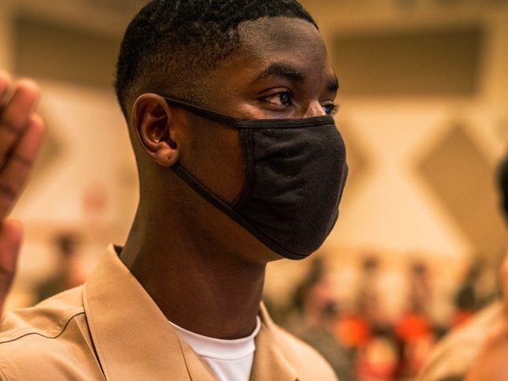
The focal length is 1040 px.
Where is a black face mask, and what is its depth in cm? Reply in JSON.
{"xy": [282, 179], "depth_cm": 90.1}
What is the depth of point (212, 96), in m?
0.898
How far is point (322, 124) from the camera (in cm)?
92.5
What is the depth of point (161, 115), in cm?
91.5
